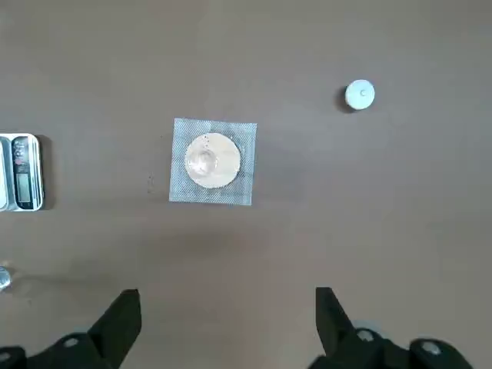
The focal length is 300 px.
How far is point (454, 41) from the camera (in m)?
0.548
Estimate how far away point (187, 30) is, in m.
0.556
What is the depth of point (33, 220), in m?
0.594
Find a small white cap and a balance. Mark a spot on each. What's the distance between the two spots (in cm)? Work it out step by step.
Small white cap: at (359, 92), depth ~ 53.1 cm
Balance: at (21, 180), depth ~ 56.5 cm
Gap in the image plane ~ 65.2 cm
Depth gap = 56.5 - 53.1 = 3.4 cm
Straight-line distance = sqrt(gap in the image plane**2 + depth gap**2) = sqrt(65.2**2 + 3.4**2) = 65.3 cm
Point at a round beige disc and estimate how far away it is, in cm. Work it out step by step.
Pixel: (212, 157)
Edges: (184, 160), (240, 160)
Apparent size = 240 - 184 = 56 px
Real size ~ 8.2 cm
Distance = focal length * real size / apparent size = 300 * 8.2 / 56 = 43.9 cm
